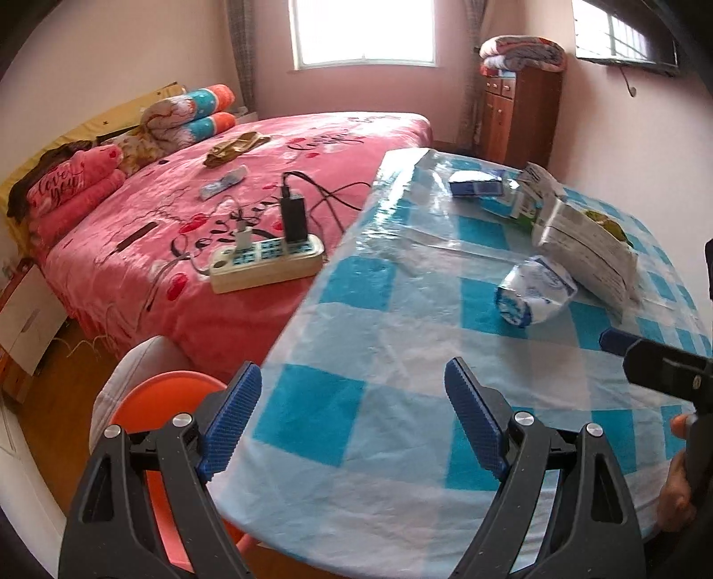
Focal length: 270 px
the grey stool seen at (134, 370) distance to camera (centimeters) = 29.2
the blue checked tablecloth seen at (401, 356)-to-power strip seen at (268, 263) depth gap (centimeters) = 18.3
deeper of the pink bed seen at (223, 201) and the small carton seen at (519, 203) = pink bed
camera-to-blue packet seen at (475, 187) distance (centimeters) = 29.4
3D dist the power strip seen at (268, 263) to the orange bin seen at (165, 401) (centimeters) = 22.3
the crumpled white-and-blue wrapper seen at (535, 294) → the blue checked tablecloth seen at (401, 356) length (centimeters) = 11.6
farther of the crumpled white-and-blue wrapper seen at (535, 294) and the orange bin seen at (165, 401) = orange bin
